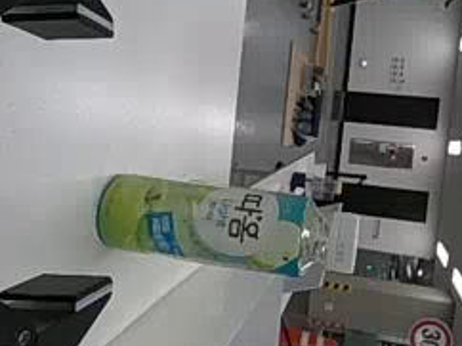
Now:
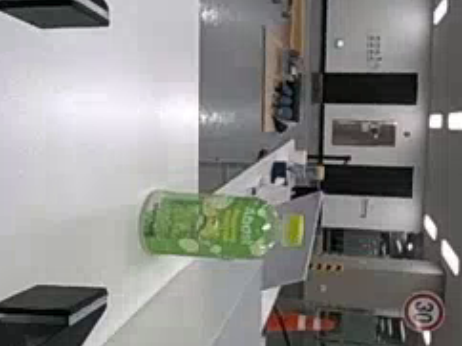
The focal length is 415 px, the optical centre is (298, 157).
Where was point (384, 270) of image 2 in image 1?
[393, 294]
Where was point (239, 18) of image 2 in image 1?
[268, 31]
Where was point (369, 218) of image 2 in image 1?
[380, 240]
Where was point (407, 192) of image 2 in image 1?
[421, 216]
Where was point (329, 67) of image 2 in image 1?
[351, 86]
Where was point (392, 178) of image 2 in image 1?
[407, 201]
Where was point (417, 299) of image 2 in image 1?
[424, 325]
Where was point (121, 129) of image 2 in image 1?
[169, 118]
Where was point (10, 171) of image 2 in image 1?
[77, 143]
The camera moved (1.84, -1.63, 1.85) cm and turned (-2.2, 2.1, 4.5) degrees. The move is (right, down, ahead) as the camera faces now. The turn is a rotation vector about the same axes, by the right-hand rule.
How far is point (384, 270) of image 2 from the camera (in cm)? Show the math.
Same point in image 1: (393, 294)
Lens distortion: small
With the camera's turn undone = (393, 294) rotated by (2.2, -2.1, -4.5) degrees = (386, 268)
Disparity in x = 386 - 384 = 2 px, too small to triangulate
Depth by eye ~ 811.4 cm
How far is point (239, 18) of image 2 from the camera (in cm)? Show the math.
Same point in image 1: (268, 31)
Lens distortion: small
With the camera's turn undone = (268, 31) rotated by (2.2, -2.1, -4.5) degrees = (242, 16)
Disparity in x = 242 - 239 = 3 px, too small to triangulate
Depth by eye ~ 383.5 cm
